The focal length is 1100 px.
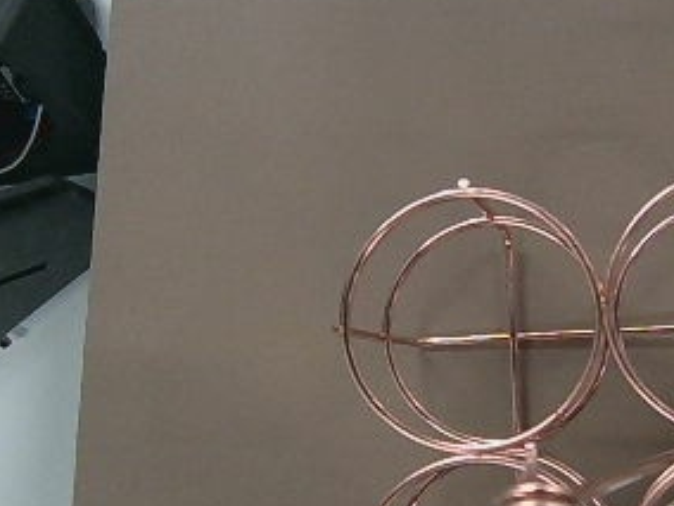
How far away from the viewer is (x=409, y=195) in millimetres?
485

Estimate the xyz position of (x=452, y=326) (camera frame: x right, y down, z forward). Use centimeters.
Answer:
(4.9, 3.2, 47.2)

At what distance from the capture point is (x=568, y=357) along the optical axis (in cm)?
45.9

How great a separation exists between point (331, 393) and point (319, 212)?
8.0 centimetres

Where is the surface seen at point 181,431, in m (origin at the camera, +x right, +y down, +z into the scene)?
(-0.068, 0.078, 0.491)

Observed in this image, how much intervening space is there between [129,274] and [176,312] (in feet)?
0.09

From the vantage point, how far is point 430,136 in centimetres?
48.7

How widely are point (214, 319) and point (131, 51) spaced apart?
5.13 inches

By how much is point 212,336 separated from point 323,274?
5.7 cm

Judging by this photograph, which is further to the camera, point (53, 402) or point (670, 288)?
point (53, 402)

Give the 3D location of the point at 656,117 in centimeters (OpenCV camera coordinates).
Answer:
(13.7, -5.8, 46.6)

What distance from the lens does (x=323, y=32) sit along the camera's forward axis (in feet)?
1.66

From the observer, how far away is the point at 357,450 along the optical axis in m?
0.47

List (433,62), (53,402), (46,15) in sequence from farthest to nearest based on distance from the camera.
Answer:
(53,402), (46,15), (433,62)

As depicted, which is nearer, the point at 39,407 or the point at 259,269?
the point at 259,269

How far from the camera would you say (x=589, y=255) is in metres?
0.46

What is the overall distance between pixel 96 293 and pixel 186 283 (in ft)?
0.14

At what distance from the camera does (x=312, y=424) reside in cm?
47.9

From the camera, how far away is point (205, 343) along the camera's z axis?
1.623 ft

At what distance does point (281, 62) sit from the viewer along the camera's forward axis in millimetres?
507

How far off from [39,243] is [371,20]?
0.18 metres

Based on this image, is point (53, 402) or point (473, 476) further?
point (53, 402)

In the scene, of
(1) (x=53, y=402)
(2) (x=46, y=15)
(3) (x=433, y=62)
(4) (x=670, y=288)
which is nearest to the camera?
(4) (x=670, y=288)
